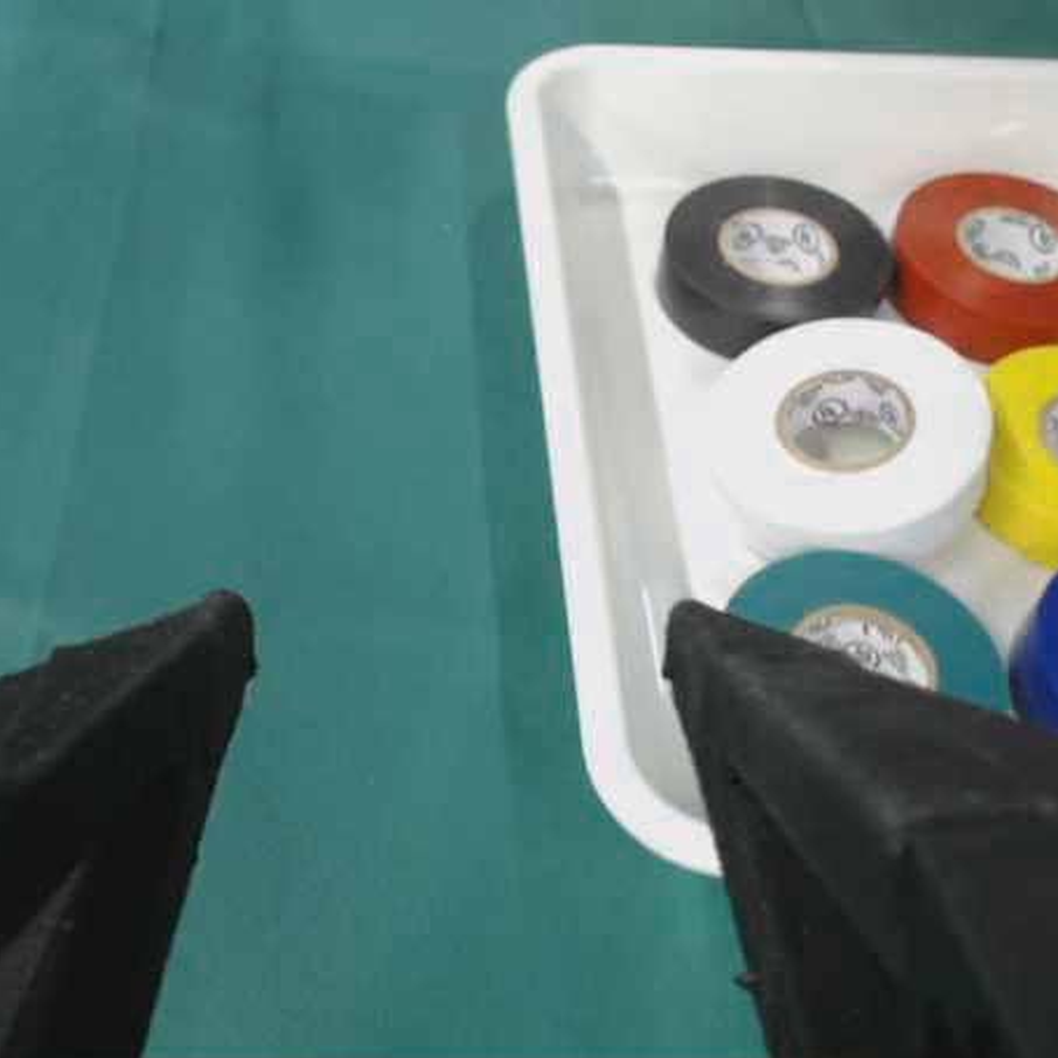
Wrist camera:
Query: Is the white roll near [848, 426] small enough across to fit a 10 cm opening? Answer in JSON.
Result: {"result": true}
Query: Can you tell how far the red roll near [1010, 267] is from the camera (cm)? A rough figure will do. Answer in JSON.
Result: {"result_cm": 47}
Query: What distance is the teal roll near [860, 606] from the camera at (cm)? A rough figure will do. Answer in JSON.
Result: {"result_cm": 38}
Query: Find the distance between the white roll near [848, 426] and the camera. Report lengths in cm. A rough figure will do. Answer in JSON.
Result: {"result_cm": 43}
